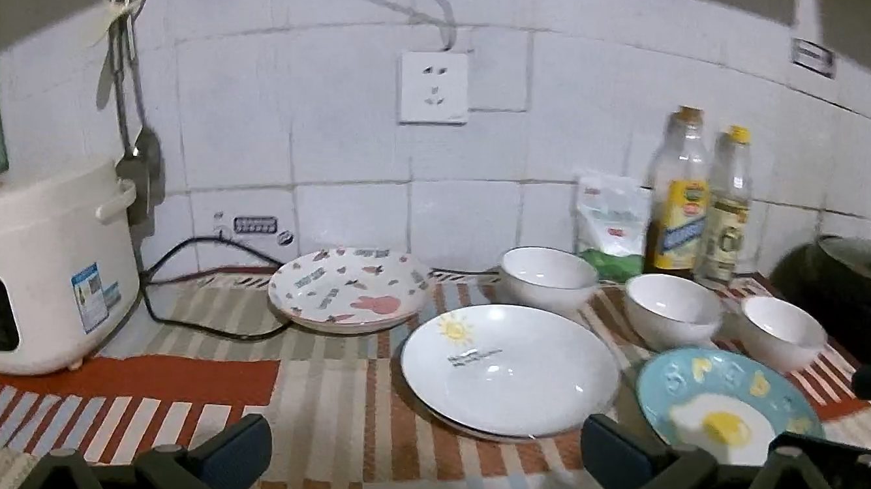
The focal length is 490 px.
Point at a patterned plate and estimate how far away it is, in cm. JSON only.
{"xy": [342, 289], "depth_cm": 61.2}
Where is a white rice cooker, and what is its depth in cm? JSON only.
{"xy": [37, 253], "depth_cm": 36.6}
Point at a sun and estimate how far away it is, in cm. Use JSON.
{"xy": [454, 327], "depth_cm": 50.8}
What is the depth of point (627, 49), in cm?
54.4
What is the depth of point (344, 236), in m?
0.652
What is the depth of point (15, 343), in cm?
37.2
